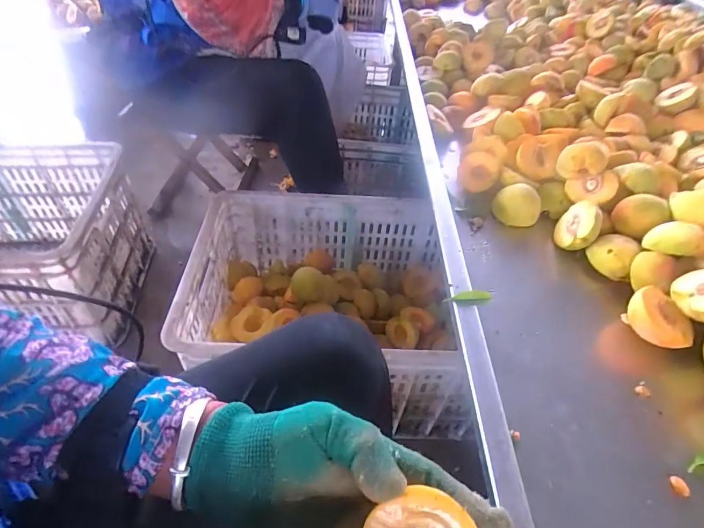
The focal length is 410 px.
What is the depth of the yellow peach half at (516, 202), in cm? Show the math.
Edge pixels: (491, 205), (541, 205)
Physical size ≈ 6.8 cm
Apparent size = 541 - 491 = 50 px
Depth = focal length · physical size / apparent size = 410 · 6.8 / 50 = 55.8 cm
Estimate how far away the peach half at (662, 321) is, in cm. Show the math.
Edge pixels: (633, 293), (689, 347)
Physical size ≈ 8.3 cm
Apparent size = √((689 - 633)² + (347 - 293)²) = 78 px
Depth = focal length · physical size / apparent size = 410 · 8.3 / 78 = 43.6 cm
